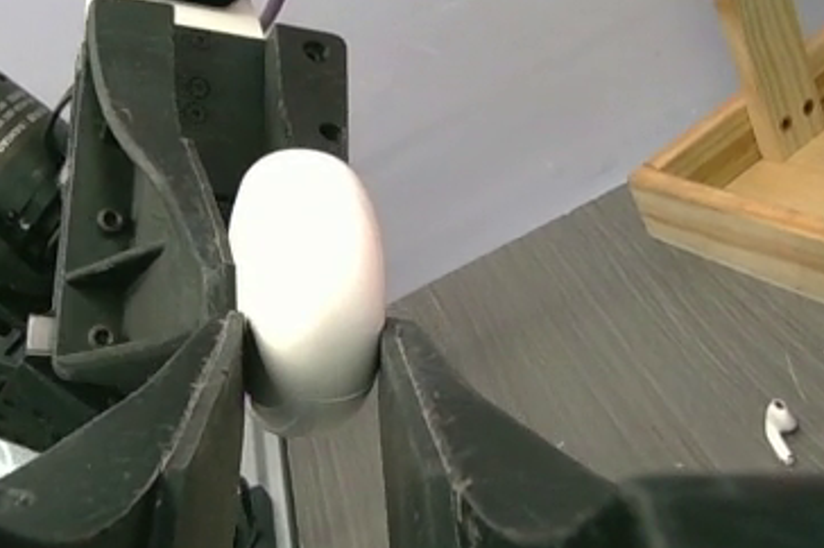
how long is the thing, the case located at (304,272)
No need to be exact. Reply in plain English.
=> Looks like 5 cm.
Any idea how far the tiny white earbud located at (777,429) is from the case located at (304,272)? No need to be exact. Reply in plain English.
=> Around 39 cm.
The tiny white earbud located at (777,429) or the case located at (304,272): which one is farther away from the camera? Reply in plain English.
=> Looks like the tiny white earbud.
